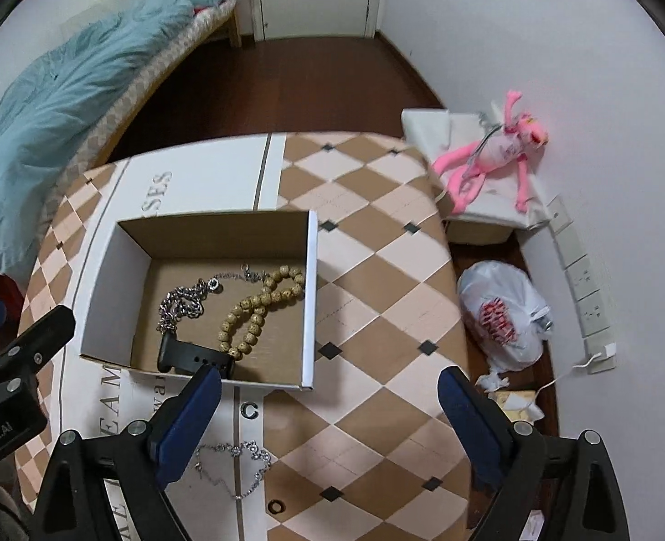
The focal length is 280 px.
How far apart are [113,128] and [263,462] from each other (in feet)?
2.418

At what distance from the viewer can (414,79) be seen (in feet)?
4.168

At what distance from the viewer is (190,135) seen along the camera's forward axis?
3.369 ft

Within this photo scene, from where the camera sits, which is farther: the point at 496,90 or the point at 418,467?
the point at 496,90

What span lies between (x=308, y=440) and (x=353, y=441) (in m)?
0.036

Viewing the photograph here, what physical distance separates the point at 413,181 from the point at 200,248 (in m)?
0.241

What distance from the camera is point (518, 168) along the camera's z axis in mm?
609

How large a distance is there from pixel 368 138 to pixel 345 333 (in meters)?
0.257

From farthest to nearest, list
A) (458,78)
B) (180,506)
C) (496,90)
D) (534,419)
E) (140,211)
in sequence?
(458,78), (496,90), (534,419), (140,211), (180,506)

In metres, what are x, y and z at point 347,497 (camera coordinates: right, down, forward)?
(0.013, 0.178, 0.169)

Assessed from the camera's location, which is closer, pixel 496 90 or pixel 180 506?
pixel 180 506

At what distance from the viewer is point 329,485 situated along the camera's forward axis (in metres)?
0.174

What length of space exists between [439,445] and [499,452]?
0.169 m

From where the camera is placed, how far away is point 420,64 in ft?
3.833

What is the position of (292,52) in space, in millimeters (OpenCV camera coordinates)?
(-257, -1484, 1465)

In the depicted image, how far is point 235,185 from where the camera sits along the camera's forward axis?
29.9cm

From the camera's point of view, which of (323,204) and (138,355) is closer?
(138,355)

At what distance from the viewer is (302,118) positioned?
1076mm

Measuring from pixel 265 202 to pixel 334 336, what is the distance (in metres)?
0.159

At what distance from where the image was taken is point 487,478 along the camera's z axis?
57mm

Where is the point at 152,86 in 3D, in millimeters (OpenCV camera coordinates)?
(-544, -578, 591)

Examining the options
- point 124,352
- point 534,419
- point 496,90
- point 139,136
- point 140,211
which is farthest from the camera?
point 139,136

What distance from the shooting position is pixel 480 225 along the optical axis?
655 millimetres
